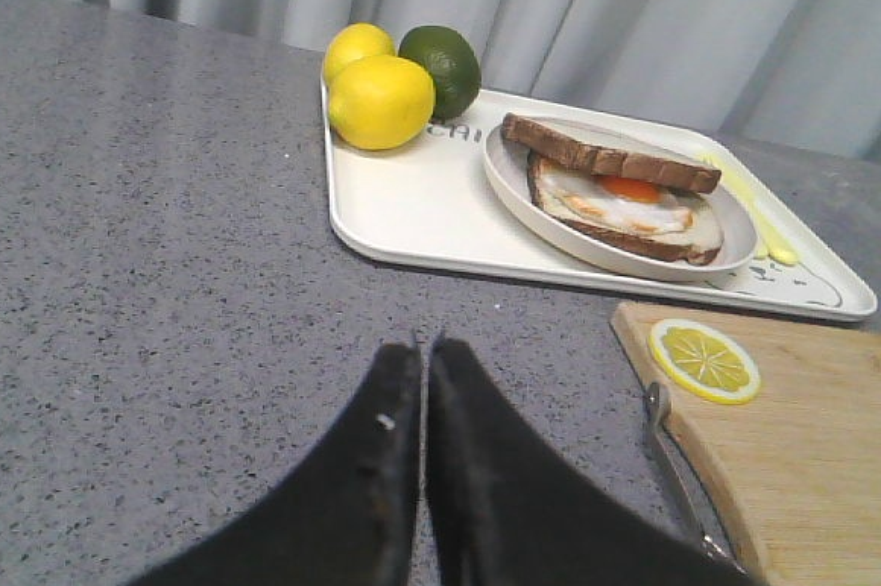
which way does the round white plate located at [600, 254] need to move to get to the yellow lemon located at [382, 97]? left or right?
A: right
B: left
B
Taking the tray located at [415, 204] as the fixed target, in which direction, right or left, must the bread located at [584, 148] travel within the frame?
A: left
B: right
A
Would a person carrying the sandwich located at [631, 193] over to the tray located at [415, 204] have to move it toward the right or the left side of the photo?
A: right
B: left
B
